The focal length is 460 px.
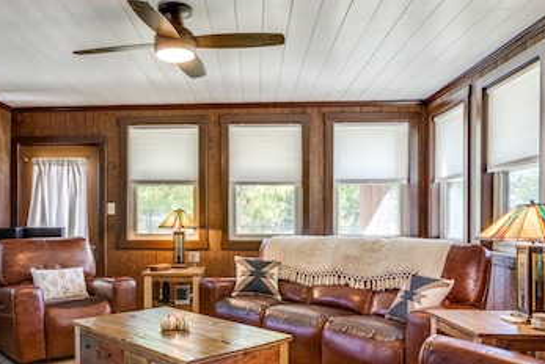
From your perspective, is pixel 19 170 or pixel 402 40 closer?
pixel 402 40

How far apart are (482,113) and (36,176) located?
4362 mm

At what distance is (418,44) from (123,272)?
11.6 feet

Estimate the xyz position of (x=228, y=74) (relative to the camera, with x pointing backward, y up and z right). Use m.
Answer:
(-4.07, 0.92, -0.41)

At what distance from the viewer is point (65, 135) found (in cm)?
487

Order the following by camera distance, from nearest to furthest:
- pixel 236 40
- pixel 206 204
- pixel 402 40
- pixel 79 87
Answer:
pixel 236 40, pixel 402 40, pixel 79 87, pixel 206 204

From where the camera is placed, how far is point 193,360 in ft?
7.06

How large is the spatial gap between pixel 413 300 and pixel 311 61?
1.96 meters

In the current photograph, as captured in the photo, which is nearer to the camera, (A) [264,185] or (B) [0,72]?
(B) [0,72]

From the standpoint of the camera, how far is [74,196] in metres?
4.90

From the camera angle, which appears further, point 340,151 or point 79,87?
point 340,151

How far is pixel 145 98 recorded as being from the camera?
15.5 ft

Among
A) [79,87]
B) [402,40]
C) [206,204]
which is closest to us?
[402,40]

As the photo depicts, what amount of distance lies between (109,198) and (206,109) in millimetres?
1464

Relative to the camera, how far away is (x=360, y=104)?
522cm

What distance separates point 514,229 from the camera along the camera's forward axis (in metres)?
2.49

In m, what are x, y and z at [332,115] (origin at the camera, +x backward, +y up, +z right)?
(-5.18, 0.69, 0.58)

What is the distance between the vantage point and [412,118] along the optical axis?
527 cm

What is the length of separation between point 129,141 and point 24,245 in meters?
1.67

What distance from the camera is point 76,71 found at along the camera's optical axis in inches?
148

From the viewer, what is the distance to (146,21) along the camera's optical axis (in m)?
2.28

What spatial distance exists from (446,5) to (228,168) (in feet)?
8.80

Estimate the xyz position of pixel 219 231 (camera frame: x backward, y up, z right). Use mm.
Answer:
(-4997, -546, -604)
